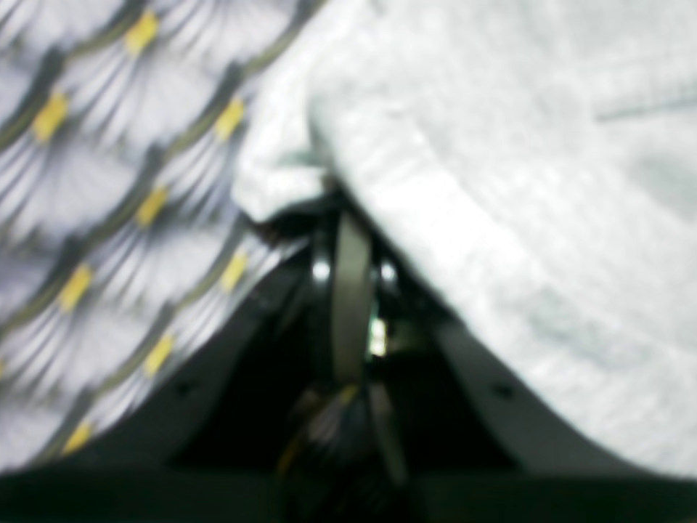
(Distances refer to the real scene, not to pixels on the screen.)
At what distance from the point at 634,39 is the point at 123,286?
6.66 inches

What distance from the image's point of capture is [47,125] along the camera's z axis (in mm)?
88

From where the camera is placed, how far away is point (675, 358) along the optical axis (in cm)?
13.0

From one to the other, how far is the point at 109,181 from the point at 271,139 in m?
0.040

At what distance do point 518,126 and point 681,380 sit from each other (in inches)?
3.92

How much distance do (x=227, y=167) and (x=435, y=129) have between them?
59 mm

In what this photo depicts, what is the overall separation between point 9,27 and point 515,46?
0.420ft

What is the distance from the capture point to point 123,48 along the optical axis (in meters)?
0.089

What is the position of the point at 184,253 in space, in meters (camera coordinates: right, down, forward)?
(-0.042, -0.002, 0.099)

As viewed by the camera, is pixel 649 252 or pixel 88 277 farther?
pixel 649 252

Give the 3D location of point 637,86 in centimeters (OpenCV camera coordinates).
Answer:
(9.4, -5.7, 12.8)

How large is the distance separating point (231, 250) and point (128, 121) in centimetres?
3.8

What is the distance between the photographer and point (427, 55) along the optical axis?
11.2 centimetres

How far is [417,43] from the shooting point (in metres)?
0.111

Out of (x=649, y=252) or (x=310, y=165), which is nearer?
(x=310, y=165)

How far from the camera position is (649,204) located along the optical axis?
0.435 feet

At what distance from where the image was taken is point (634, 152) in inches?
5.14

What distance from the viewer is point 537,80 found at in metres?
0.121

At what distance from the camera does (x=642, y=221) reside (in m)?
0.132

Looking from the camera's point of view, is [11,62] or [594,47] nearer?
[11,62]

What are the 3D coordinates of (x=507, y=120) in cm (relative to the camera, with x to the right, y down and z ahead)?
(4.8, -4.3, 12.0)
